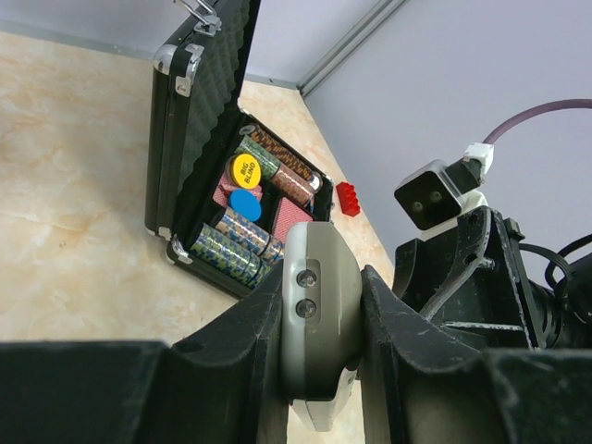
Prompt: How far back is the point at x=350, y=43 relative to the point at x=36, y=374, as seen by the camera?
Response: 0.803 m

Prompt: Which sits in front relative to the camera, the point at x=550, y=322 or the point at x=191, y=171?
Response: the point at x=550, y=322

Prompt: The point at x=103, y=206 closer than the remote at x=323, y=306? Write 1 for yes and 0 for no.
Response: 0

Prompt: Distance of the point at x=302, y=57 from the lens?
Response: 0.846 m

